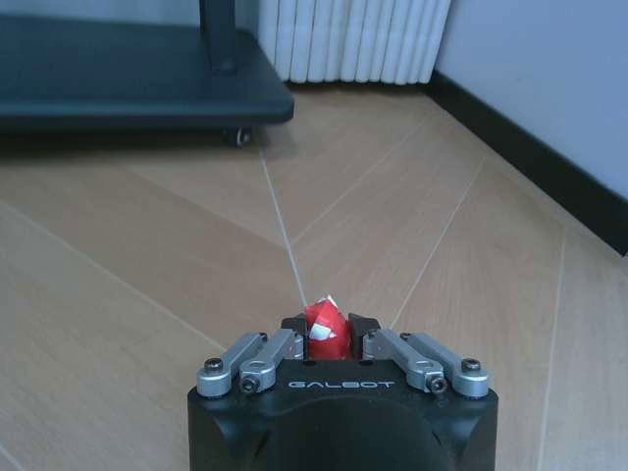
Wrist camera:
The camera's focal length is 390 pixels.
Of the two, the point at x=257, y=80 and the point at x=195, y=120, the farther is the point at x=257, y=80.
From the lens, the point at x=481, y=171 is about 642mm away.
Of the point at x=76, y=29 and the point at x=532, y=296, the one in front from the camera's view is the point at x=532, y=296.
The estimated depth of the point at x=62, y=175 from the camera is 489mm.
The vector from the point at x=257, y=80 to the point at x=62, y=175 has a length of 301mm.
The 3D distance between the point at x=195, y=120 and the point at x=481, y=171 comes to 463mm.
The scene depth at the point at x=345, y=24 is 744mm.
